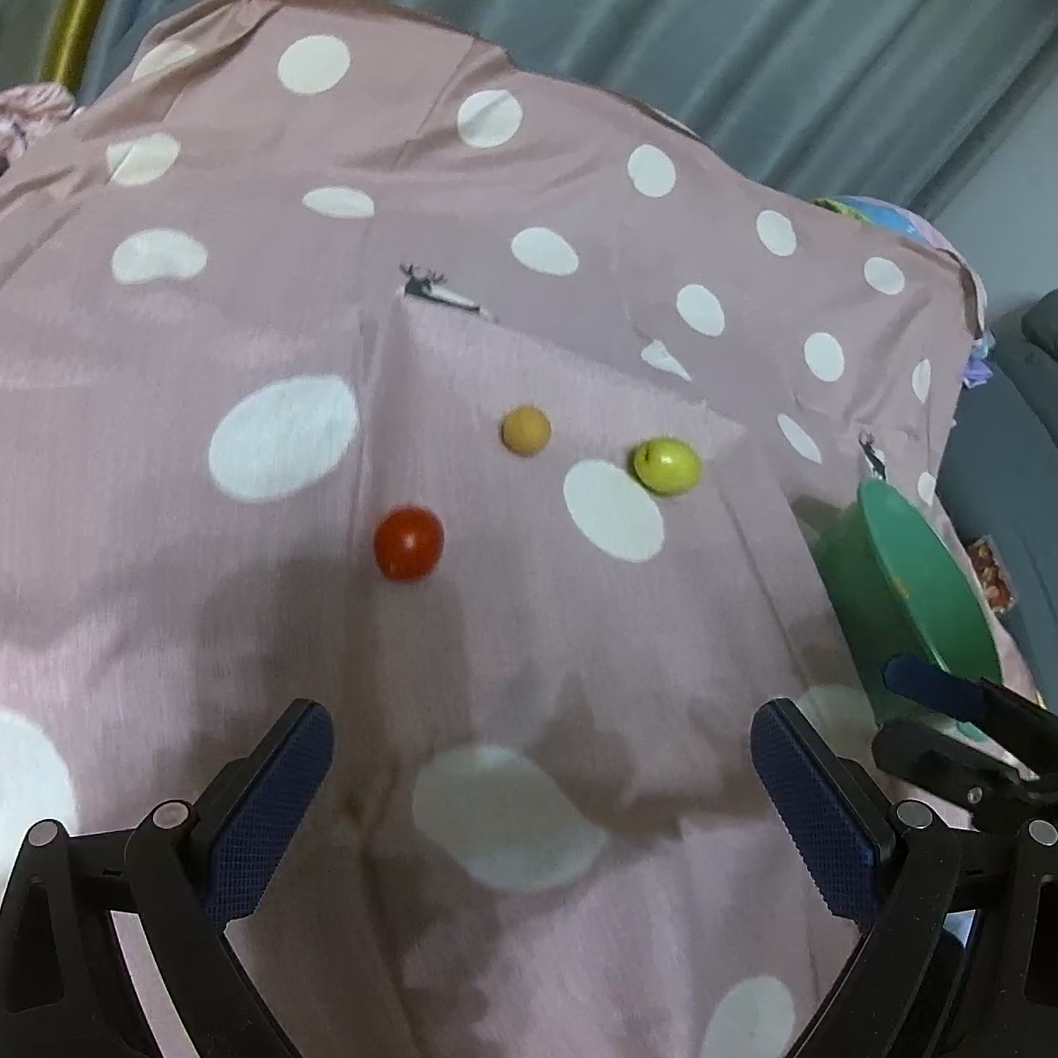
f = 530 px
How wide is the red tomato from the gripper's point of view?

Around 1.1 in across.

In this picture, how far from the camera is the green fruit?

Its depth is about 12.1 in.

